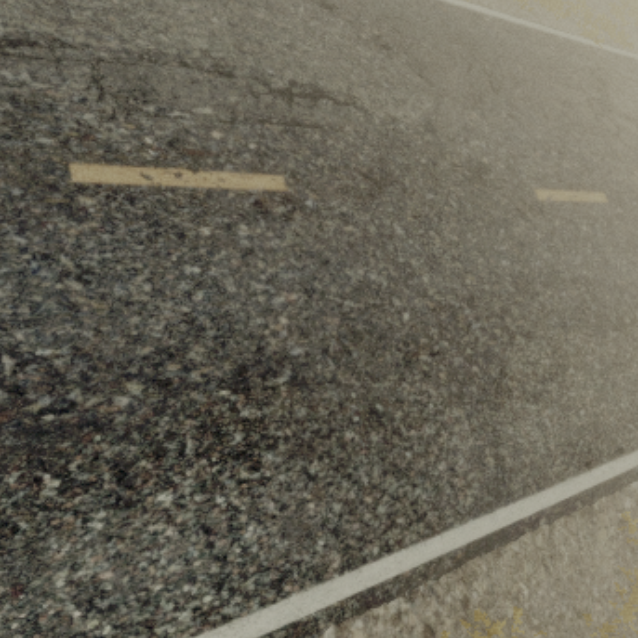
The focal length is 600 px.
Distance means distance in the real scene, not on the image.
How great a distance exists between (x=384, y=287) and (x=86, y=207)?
9.51 ft

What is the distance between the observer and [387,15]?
806 centimetres

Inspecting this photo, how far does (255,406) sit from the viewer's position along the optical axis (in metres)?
4.88

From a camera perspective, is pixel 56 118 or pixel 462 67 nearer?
pixel 56 118

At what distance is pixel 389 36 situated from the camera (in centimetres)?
787

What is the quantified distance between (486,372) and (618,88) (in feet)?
26.0

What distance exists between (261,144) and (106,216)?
1.84m

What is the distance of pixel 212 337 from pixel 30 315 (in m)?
1.35

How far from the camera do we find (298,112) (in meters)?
6.34

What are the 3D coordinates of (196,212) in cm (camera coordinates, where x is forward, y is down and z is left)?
(521, -94, 108)

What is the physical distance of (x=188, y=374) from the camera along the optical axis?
4.67m

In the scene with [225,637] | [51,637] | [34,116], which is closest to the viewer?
[51,637]

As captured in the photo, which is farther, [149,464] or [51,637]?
[149,464]

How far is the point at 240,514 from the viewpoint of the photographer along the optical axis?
4.54 m

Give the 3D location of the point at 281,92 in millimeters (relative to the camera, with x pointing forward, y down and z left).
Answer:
(6334, -2452, 401)

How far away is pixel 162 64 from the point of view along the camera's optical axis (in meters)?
5.64

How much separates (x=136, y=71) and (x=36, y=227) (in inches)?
76.7

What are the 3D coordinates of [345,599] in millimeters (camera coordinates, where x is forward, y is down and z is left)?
(4793, 2213, -207)

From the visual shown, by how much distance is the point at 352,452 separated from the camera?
5219 millimetres

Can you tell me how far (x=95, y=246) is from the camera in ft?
15.2

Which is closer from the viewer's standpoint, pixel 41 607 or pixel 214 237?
pixel 41 607

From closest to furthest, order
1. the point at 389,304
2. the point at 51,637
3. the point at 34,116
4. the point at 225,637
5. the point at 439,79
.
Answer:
the point at 51,637 < the point at 225,637 < the point at 34,116 < the point at 389,304 < the point at 439,79

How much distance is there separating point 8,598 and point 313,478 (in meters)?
2.25
